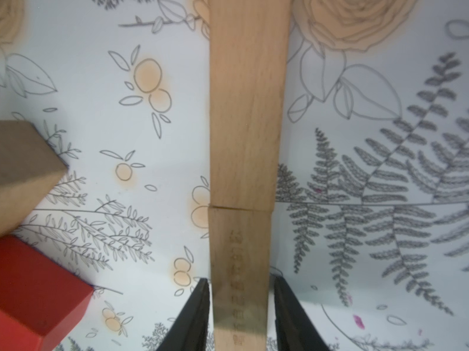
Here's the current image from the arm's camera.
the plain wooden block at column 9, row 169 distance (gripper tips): 10.8 cm
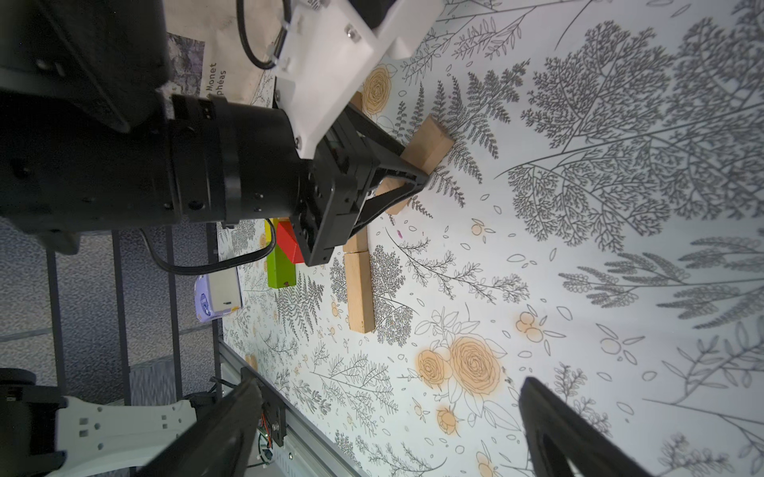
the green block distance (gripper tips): 31.7 cm
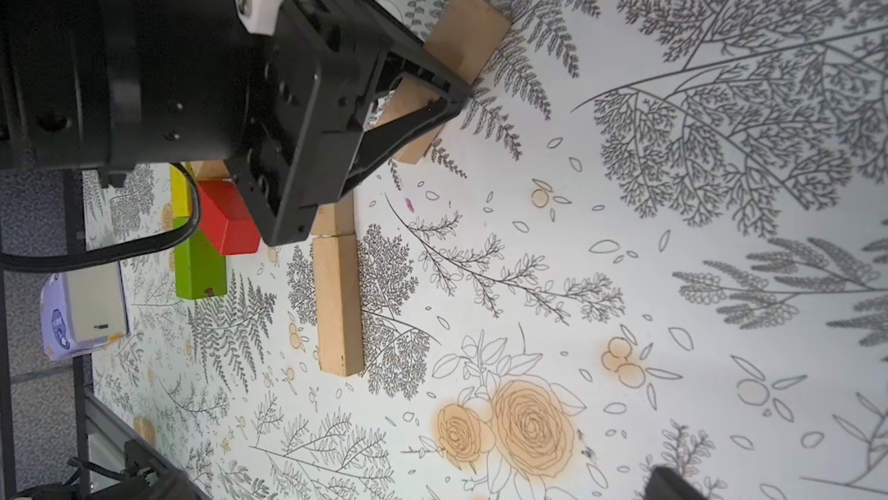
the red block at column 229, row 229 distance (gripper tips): 26.7 cm
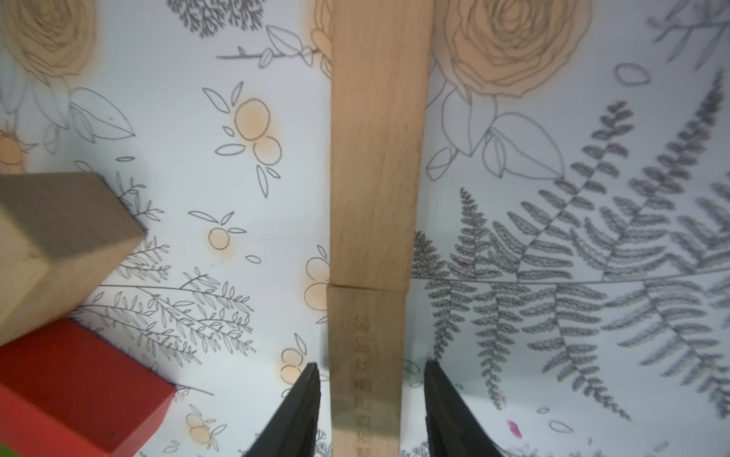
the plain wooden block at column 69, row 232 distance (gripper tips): 10.8 cm
